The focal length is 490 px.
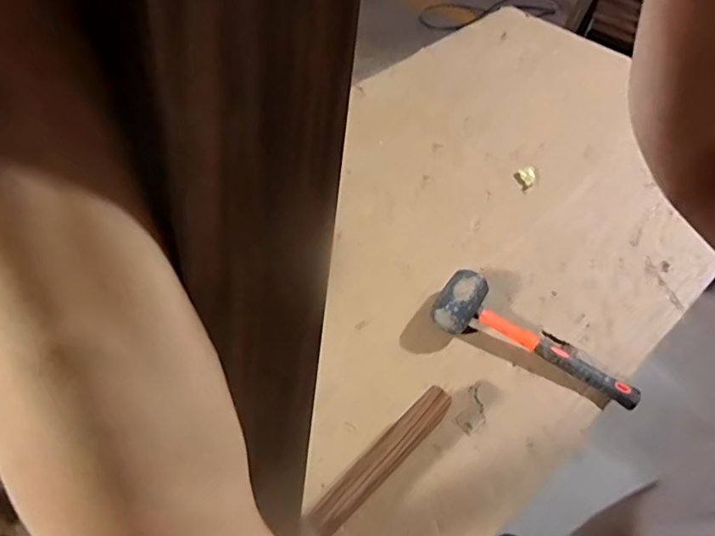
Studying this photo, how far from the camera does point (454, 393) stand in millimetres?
828

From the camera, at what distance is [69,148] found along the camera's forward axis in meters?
0.137

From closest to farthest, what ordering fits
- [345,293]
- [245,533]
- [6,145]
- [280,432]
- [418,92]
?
[6,145] → [245,533] → [280,432] → [345,293] → [418,92]

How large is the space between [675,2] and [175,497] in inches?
13.15

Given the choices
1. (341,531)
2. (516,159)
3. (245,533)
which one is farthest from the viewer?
(516,159)

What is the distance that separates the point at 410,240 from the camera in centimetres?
102.4

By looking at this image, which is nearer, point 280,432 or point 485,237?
point 280,432

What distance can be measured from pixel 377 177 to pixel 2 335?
105.6 cm

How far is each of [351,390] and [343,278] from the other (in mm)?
235

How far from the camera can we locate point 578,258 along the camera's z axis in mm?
1012

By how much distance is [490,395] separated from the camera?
2.704 ft

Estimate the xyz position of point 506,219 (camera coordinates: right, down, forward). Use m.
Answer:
(0.322, -0.105, 1.069)

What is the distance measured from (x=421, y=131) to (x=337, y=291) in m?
0.570

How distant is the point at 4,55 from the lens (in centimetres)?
11.8

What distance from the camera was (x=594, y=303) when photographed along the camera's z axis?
0.943 m

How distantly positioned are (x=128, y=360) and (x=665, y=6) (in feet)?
1.026

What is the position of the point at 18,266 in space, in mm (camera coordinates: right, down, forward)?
(-97, 0, 139)

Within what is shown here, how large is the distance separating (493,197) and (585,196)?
222mm

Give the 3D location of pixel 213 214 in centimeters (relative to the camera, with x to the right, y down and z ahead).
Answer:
(-5.2, -1.9, 17.6)

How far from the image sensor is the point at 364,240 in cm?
102.2

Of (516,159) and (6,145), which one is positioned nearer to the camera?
(6,145)

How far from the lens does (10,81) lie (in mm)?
121

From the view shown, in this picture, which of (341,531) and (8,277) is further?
(341,531)
